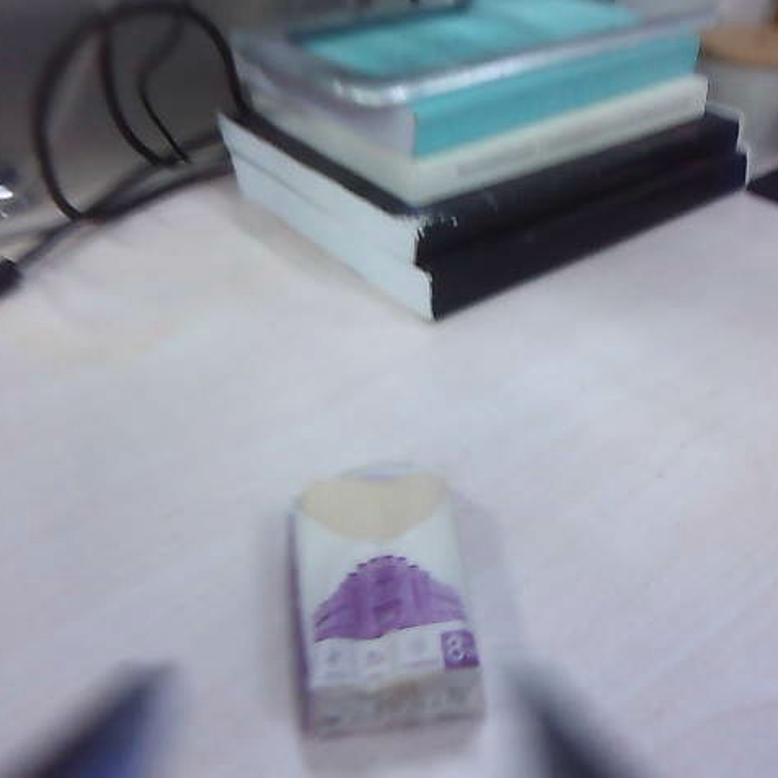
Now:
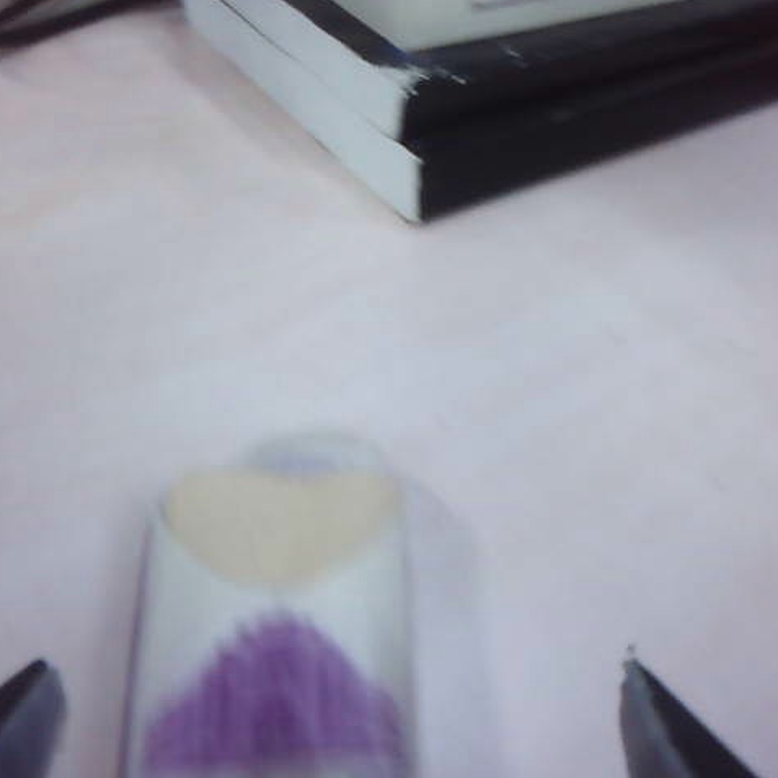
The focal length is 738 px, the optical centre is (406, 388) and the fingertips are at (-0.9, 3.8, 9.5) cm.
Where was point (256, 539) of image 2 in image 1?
[361, 513]
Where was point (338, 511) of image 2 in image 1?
[409, 495]
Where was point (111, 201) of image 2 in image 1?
[208, 323]
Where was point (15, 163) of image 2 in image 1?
[135, 304]
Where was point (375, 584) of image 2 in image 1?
[437, 531]
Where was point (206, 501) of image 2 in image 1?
[326, 496]
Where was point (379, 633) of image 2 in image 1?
[443, 557]
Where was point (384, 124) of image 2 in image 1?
[403, 256]
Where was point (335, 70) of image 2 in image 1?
[363, 221]
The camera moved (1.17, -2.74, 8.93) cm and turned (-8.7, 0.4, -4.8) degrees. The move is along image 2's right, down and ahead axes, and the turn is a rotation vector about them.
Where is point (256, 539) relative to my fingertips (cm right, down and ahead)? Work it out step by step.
In image 1: (361, 513)
Lens distortion: small
With the camera's turn undone = (361, 513) rotated by (8.7, -0.4, 4.8) degrees = (351, 396)
Disparity in y = 396 - 539 = -143 px
Pixels from centre = 396 - 388 = 8 px
Depth = (focal length · move down - pixels from centre · move ahead) / disparity = (738 · (-2.74) - 8 · 8.93) / (-143) = (-2022.12 - 71.44) / (-143) = -2093.56 / (-143) = 14.6 cm
Right of the camera = (x - centre x) · depth / focal length = (256 - 406) · 14.6 / 738 = -3.0 cm
Down from the camera = (y - centre y) · depth / focal length = (539 - 388) · 14.6 / 738 = 3.0 cm
From the fingertips = (right, down, depth) - fingertips = (-3.0, 3.0, 14.6) - (-0.9, 3.8, 9.5) = (-2.1, -0.8, 5.1) cm
Is that point where the fingertips would close? no
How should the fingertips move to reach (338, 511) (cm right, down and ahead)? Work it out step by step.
In image 1: (409, 495)
Lens distortion: small
With the camera's turn undone = (409, 495) rotated by (8.7, -0.4, 4.8) degrees = (400, 382)
Disparity in y = 382 - 511 = -129 px
Pixels from centre = 382 - 388 = -6 px
Depth = (focal length · move down - pixels from centre · move ahead) / disparity = (738 · (-2.74) - (-6) · 8.93) / (-129) = (-2022.12 - (-53.58)) / (-129) = -1968.54 / (-129) = 15.3 cm
Right of the camera = (x - centre x) · depth / focal length = (338 - 406) · 15.3 / 738 = -1.4 cm
Down from the camera = (y - centre y) · depth / focal length = (511 - 388) · 15.3 / 738 = 2.6 cm
From the fingertips = (right, down, depth) - fingertips = (-1.4, 2.6, 15.3) - (-0.9, 3.8, 9.5) = (-0.5, -1.2, 5.8) cm
Is that point where the fingertips would close? no
